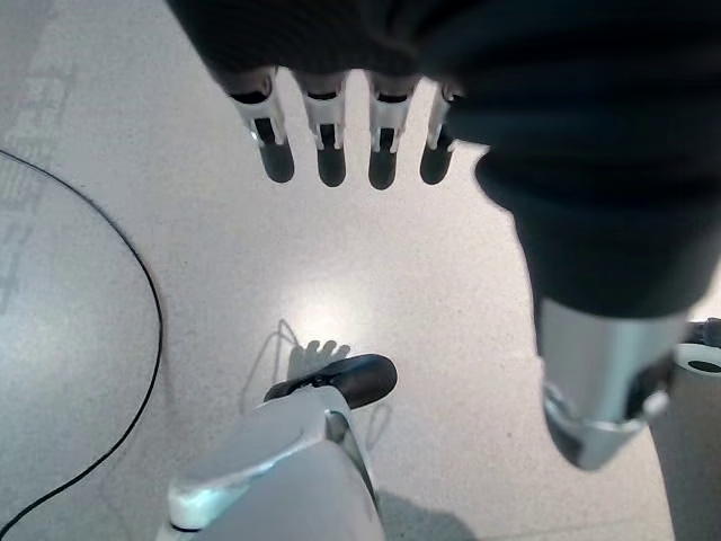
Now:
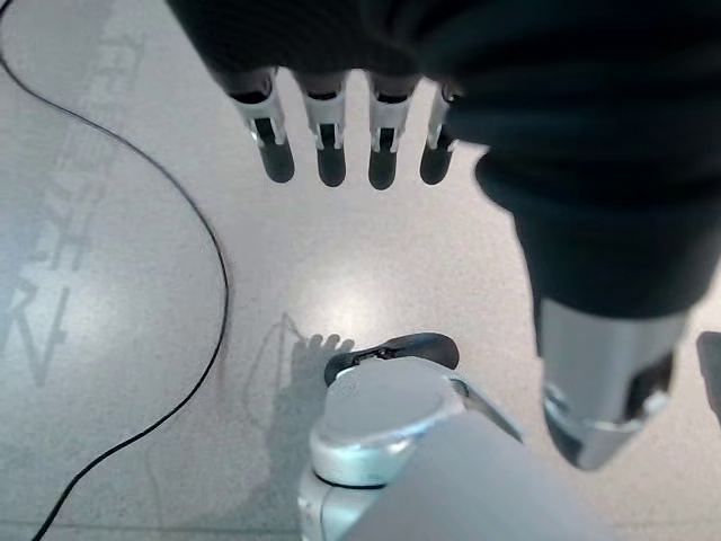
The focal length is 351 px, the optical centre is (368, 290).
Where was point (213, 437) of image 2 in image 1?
[150, 478]
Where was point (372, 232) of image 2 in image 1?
[311, 259]
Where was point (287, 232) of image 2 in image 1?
[225, 263]
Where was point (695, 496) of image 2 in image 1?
[631, 502]
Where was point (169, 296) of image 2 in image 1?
[100, 336]
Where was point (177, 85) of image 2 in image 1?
[107, 116]
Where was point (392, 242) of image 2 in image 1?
[332, 268]
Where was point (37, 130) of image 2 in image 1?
out of view
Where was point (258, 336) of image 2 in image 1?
[195, 371]
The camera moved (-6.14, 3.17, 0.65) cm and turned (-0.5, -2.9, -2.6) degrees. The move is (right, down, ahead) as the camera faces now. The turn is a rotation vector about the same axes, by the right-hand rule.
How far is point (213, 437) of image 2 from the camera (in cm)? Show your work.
In image 1: (150, 478)
Lens distortion: small
Corrected for the turn = (150, 478) rotated by (0.5, 2.9, 2.6) degrees = (167, 459)
Disparity in x = 167 − 213 = -46 px
Pixels from centre = 167 − 368 = -201 px
Depth = (focal length × move right − pixels from centre × move ahead) ÷ disparity = (351 × (-6.14) − (-201) × 0.65) ÷ (-46) = (-2155.14 − (-130.65)) ÷ (-46) = -2024.49 ÷ (-46) = 44.0 cm
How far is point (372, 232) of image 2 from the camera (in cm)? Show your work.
In image 1: (311, 259)
Lens distortion: small
Corrected for the turn = (311, 259) rotated by (0.5, 2.9, 2.6) degrees = (331, 254)
Disparity in x = 331 − 372 = -41 px
Pixels from centre = 331 − 368 = -37 px
Depth = (focal length × move right − pixels from centre × move ahead) ÷ disparity = (351 × (-6.14) − (-37) × 0.65) ÷ (-41) = (-2155.14 − (-24.05)) ÷ (-41) = -2131.09 ÷ (-41) = 52.0 cm
